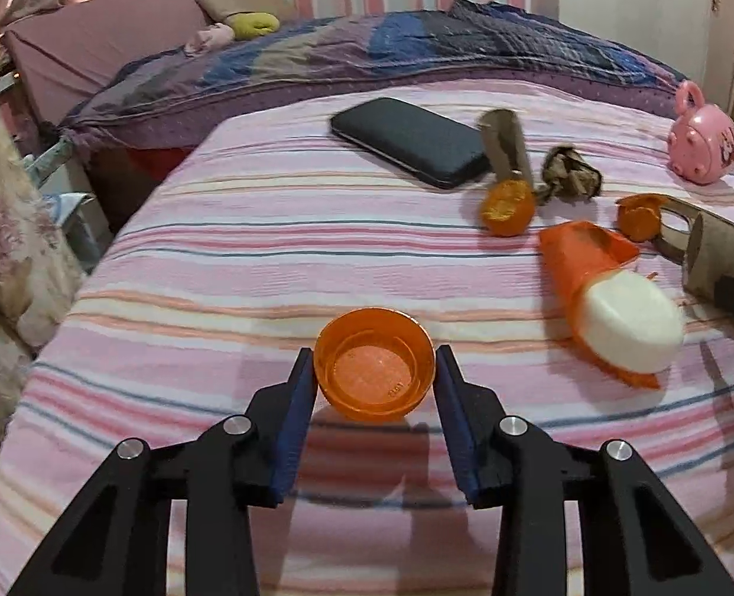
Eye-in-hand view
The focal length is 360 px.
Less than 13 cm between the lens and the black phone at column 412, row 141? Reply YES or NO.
NO
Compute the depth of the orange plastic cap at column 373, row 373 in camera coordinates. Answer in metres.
0.114 m
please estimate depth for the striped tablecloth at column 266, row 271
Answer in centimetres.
20.5 cm
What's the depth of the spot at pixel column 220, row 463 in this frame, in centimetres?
6.4 cm
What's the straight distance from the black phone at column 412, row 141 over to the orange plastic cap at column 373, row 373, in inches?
8.8 in
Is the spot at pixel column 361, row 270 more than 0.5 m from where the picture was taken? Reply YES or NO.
NO
